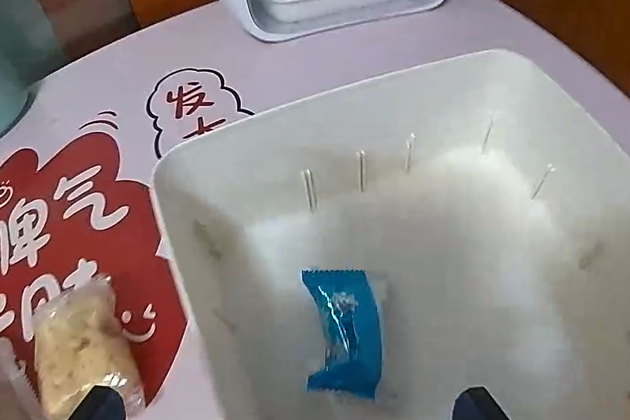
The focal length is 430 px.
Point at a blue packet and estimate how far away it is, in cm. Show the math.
Position in the image: (347, 303)
Opposite edges: (339, 270), (345, 392)
Size in pixels = sqrt((345 - 339)**2 + (392 - 270)**2) = 122 px
Actual size ~ 6.8 cm
Depth = focal length * actual size / size in pixels = 430 * 6.8 / 122 = 24.0 cm
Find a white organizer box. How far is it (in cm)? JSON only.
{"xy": [537, 271], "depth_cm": 24.7}
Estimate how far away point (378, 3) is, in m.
0.386
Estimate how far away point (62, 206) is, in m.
0.328
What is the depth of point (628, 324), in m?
0.210
